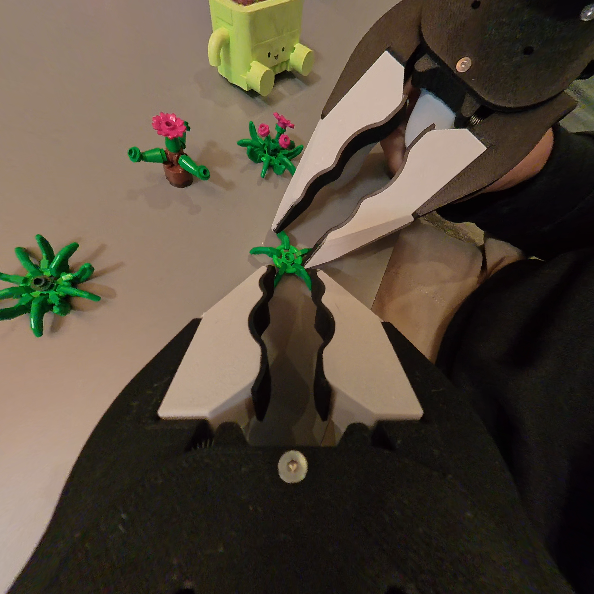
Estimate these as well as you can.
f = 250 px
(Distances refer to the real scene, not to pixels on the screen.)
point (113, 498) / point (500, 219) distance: 30.6 centimetres
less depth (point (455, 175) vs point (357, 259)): point (455, 175)
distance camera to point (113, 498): 4.9 centimetres
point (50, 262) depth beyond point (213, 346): 3.6 centimetres
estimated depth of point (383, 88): 12.1 centimetres
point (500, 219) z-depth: 22.8 centimetres
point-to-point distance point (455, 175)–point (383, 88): 5.5 centimetres
